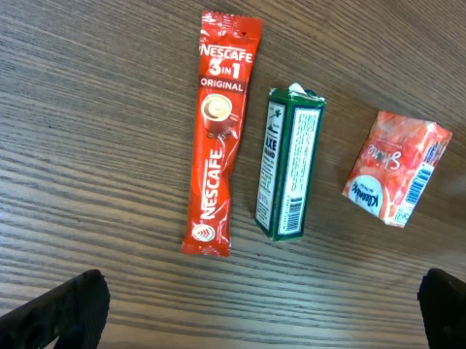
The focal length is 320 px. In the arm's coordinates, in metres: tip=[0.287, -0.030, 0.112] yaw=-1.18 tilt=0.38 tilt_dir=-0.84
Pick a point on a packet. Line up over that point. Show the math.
Packet: pixel (406, 143)
Where the gripper would land: (199, 170)
Offset right in the picture ≈ 0.136 m
Offset up in the picture ≈ 0.015 m
Picture right, in the arm's axes = (cos(yaw), sin(yaw)) = (cos(-1.18), sin(-1.18)) = (0.381, -0.925)
Picture up, in the arm's axes = (-sin(yaw), cos(yaw)) = (0.925, 0.381)
Move = offset right · picture right + offset up · picture up = 0.136 · (0.381, -0.925) + 0.015 · (0.925, 0.381) = (0.066, -0.120) m
New position = tip + move = (0.287, -0.030) + (0.066, -0.120) = (0.353, -0.150) m
Length of the move = √(0.066² + (-0.120)²) = 0.137 m
Lined up already (within 0.02 m)? 0.137 ≥ 0.02, so no
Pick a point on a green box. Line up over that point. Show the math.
Green box: pixel (296, 107)
Where the gripper would land: (199, 170)
Offset right in the picture ≈ 0.054 m
Offset up in the picture ≈ 0.042 m
Picture right, in the arm's axes = (cos(yaw), sin(yaw)) = (cos(-1.18), sin(-1.18)) = (0.381, -0.925)
Picture up, in the arm's axes = (-sin(yaw), cos(yaw)) = (0.925, 0.381)
Move = offset right · picture right + offset up · picture up = 0.054 · (0.381, -0.925) + 0.042 · (0.925, 0.381) = (0.059, -0.034) m
New position = tip + move = (0.287, -0.030) + (0.059, -0.034) = (0.346, -0.064) m
Length of the move = √(0.059² + (-0.034)²) = 0.068 m
Lined up already (within 0.02 m)? 0.068 ≥ 0.02, so no
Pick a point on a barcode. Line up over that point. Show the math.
Barcode: pixel (418, 182)
Where the gripper would land: (199, 170)
Offset right in the picture ≈ 0.140 m
Offset up in the picture ≈ -0.009 m
Picture right, in the arm's axes = (cos(yaw), sin(yaw)) = (cos(-1.18), sin(-1.18)) = (0.381, -0.925)
Picture up, in the arm's axes = (-sin(yaw), cos(yaw)) = (0.925, 0.381)
Move = offset right · picture right + offset up · picture up = 0.140 · (0.381, -0.925) + (-0.009) · (0.925, 0.381) = (0.045, -0.133) m
New position = tip + move = (0.287, -0.030) + (0.045, -0.133) = (0.332, -0.163) m
Length of the move = √(0.045² + (-0.133)²) = 0.140 m
Lined up already (within 0.02 m)? 0.140 ≥ 0.02, so no
